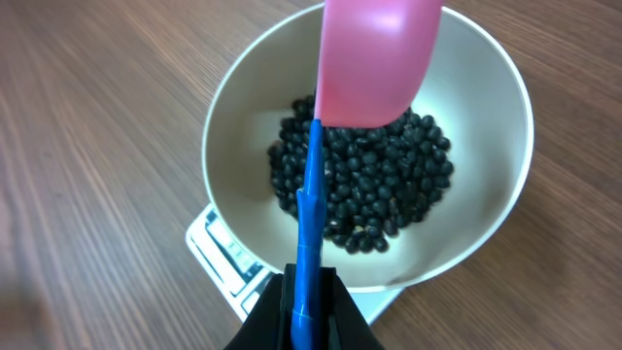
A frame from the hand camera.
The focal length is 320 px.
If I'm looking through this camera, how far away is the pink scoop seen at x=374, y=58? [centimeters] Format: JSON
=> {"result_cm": 10.7}
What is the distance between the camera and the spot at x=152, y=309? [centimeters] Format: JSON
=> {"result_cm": 27.0}
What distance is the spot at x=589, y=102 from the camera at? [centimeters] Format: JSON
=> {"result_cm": 23.1}
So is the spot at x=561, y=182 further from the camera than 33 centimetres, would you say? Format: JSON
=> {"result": false}
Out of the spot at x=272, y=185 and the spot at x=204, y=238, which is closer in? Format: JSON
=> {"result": "spot at x=272, y=185"}
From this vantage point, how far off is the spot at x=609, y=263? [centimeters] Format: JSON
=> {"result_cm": 19.8}
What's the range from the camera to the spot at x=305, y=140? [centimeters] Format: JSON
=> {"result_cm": 22.0}
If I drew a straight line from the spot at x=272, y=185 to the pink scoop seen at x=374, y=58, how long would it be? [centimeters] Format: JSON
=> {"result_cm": 13.2}
